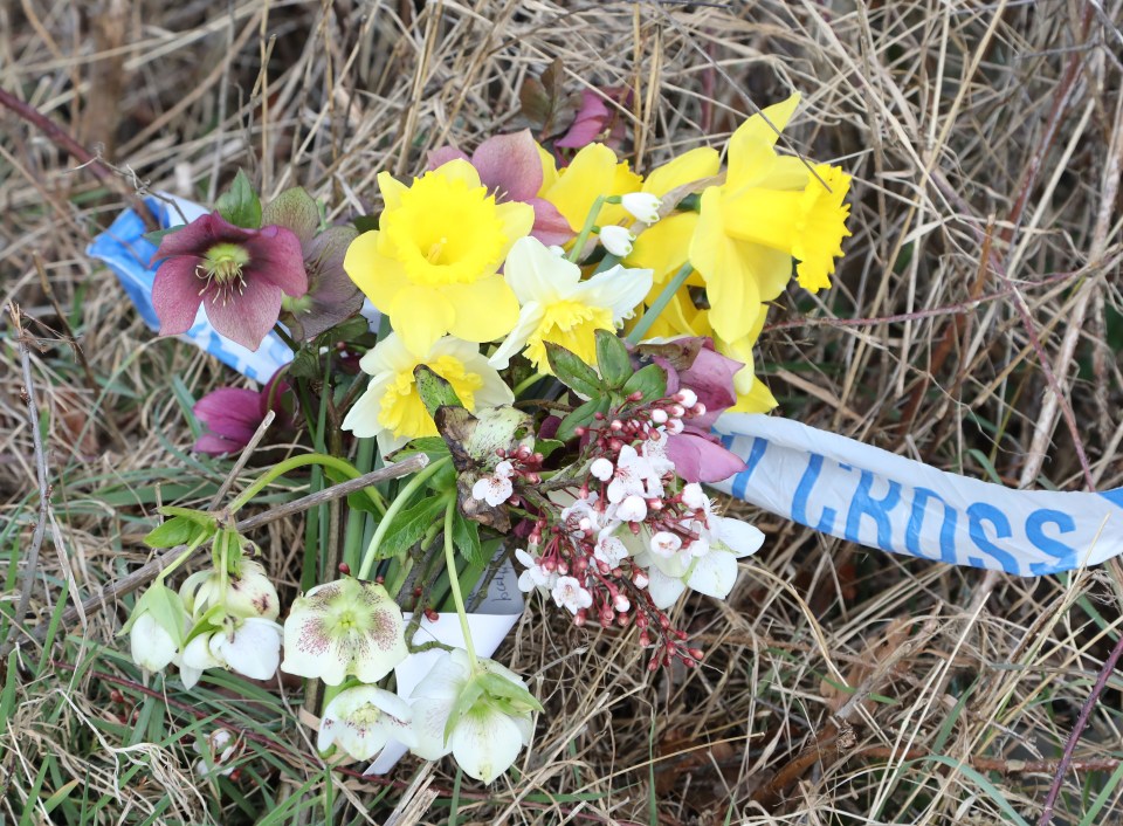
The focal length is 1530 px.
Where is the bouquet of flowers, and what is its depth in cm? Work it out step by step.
Pixel: (489, 411)
Edge pixels: (179, 674), (793, 107)
Span in the image = √((793 − 179)² + (674 − 107)²) = 836 px
Physical span ≈ 42.7 cm
Distance from the camera = focal length × physical span / span in the image = 1530 × 42.7 / 836 = 78.1 cm
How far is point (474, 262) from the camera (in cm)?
76.7
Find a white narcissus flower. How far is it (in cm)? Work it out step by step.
Pixel: (402, 397)
Edge pixels: (343, 420), (493, 366)
Span in the image = √((493 − 343)² + (420 − 366)²) = 159 px
Physical span ≈ 8.2 cm
Distance from the camera = focal length × physical span / span in the image = 1530 × 8.2 / 159 = 78.9 cm
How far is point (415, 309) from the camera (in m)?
0.78
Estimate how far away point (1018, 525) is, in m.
0.84
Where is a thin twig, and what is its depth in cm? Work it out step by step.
Pixel: (39, 469)
Edge pixels: (13, 303), (18, 631)
Span in the image = √((18 − 13)² + (631 − 303)²) = 328 px
Physical span ≈ 17.6 cm
Distance from the camera = focal length × physical span / span in the image = 1530 × 17.6 / 328 = 82.1 cm
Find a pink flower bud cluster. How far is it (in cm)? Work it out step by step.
Pixel: (620, 524)
Edge pixels: (601, 625), (639, 398)
Span in the image = √((639 − 601)² + (625 − 398)²) = 230 px
Physical span ≈ 11.0 cm
Distance from the camera = focal length × physical span / span in the image = 1530 × 11.0 / 230 = 73.2 cm
